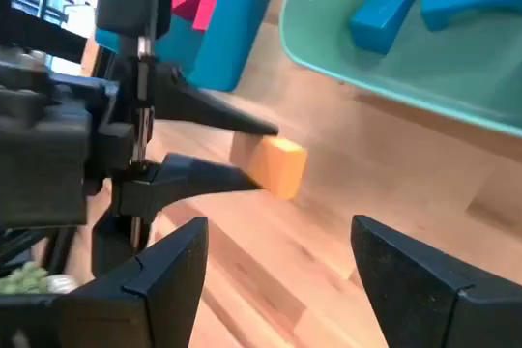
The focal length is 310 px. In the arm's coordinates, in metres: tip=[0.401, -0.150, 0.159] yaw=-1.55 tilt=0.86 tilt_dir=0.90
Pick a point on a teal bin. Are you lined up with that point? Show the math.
Teal bin: pixel (454, 72)
Spot straight below the gripper: (417, 225)
Gap right in the picture ≈ 0.034 m
Gap up in the picture ≈ 0.107 m
Picture right, in the arm's axes = (cos(yaw), sin(yaw)) = (cos(-1.55), sin(-1.55)) = (0.021, -1.000)
Picture up, in the arm's axes = (-sin(yaw), cos(yaw)) = (1.000, 0.021)
Move = gap right · picture right + gap up · picture up = 0.034 · (0.021, -1.000) + 0.107 · (1.000, 0.021) = (0.108, -0.032) m
Goal = tip + move = (0.401, -0.150) + (0.108, -0.032) = (0.509, -0.182) m
Distance to move = √(0.108² + (-0.032)²) = 0.113 m
Lined up (within 0.02 m)? 0.113 ≥ 0.02, so no
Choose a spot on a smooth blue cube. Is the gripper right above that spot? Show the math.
Smooth blue cube: pixel (377, 20)
Spot straight below the gripper: (417, 225)
Gap right in the picture ≈ -0.008 m
Gap up in the picture ≈ 0.150 m
Picture right, in the arm's axes = (cos(yaw), sin(yaw)) = (cos(-1.55), sin(-1.55)) = (0.021, -1.000)
Picture up, in the arm's axes = (-sin(yaw), cos(yaw)) = (1.000, 0.021)
Move = gap right · picture right + gap up · picture up = -0.008 · (0.021, -1.000) + 0.150 · (1.000, 0.021) = (0.150, 0.011) m
Goal = tip + move = (0.401, -0.150) + (0.150, 0.011) = (0.551, -0.139) m
Distance to move = √(0.150² + 0.011²) = 0.150 m
Lined up (within 0.02 m)? 0.150 ≥ 0.02, so no
